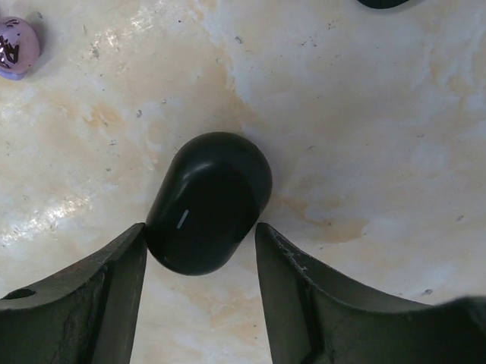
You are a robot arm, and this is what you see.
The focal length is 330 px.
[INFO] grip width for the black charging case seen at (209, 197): 3.9 cm
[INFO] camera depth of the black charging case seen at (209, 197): 12.1 cm
